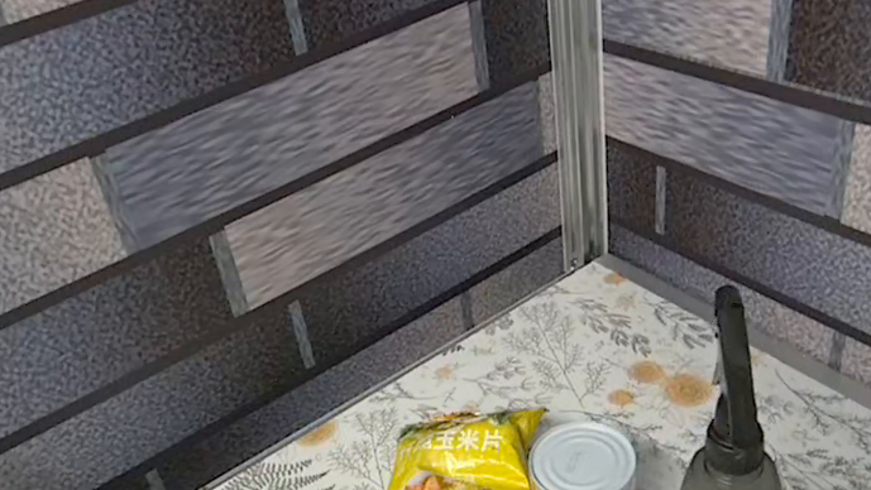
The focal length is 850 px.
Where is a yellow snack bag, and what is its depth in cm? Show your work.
Pixel: (463, 451)
Opposite edges: (395, 468), (526, 460)
Span in pixels = sqrt((526 - 395)^2 + (468 - 460)^2) = 131 px
Real span: about 10.1 cm
Depth = focal length * real span / span in pixels = 850 * 10.1 / 131 = 65.5 cm
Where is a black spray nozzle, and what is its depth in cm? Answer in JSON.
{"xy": [732, 446], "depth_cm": 45.9}
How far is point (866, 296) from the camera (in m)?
0.697
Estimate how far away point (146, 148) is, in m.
0.638
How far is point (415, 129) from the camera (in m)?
0.775
